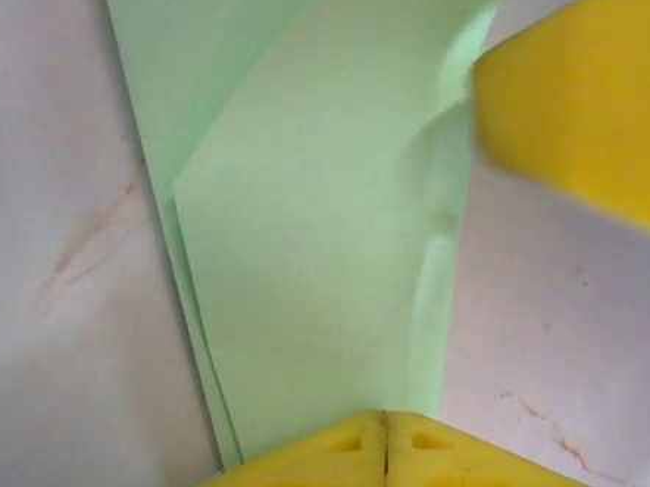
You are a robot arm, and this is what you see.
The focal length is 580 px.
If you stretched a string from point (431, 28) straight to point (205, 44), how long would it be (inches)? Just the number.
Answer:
1.6
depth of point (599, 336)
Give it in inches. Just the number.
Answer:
5.0
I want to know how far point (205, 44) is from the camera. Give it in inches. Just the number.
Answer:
3.0
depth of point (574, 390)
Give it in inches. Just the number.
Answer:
4.8
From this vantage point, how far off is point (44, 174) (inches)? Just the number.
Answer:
2.7
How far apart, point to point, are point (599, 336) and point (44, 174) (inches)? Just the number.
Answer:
4.5
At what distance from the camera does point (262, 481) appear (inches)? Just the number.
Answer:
2.8
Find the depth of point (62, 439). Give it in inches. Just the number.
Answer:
2.8
